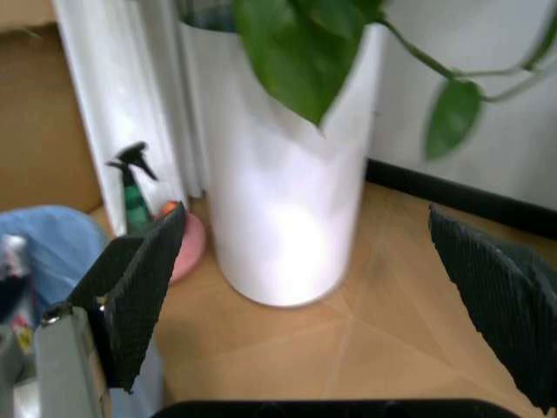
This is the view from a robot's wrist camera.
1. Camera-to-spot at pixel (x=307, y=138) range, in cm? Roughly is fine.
approx. 44 cm
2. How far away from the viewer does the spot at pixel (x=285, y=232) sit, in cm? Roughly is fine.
approx. 53 cm
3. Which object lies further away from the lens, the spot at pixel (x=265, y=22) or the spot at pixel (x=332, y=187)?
the spot at pixel (x=332, y=187)
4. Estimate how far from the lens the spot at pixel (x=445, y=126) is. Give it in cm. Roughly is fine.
approx. 33 cm
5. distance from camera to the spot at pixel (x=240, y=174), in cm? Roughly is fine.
approx. 50 cm
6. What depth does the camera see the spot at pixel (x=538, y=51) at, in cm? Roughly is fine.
approx. 37 cm
